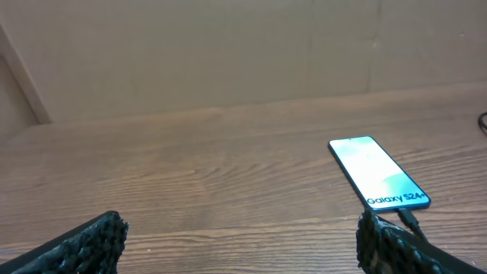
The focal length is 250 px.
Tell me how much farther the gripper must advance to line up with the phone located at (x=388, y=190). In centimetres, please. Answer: 18.2 cm
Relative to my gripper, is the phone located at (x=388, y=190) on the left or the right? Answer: right
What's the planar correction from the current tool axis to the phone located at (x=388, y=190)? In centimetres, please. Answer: right: 18.5 cm / down: 12.7 cm
